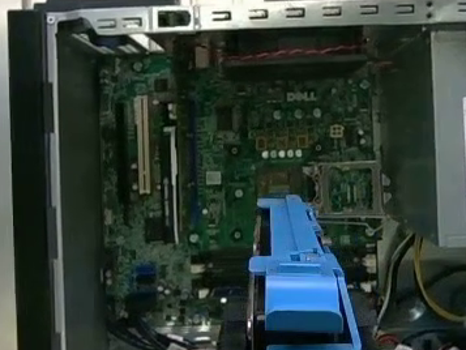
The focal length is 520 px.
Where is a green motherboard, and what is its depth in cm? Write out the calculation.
Pixel: (201, 141)
Endpoints: (104, 191), (383, 184)
Size in the image = √((383 - 104)² + (191 - 184)²) = 279 px
Physical size ≈ 24.6 cm
Depth = focal length · physical size / size in the image = 520 · 24.6 / 279 = 45.8 cm
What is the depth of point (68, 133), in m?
0.345
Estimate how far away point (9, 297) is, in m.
0.480
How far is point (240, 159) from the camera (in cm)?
46.4
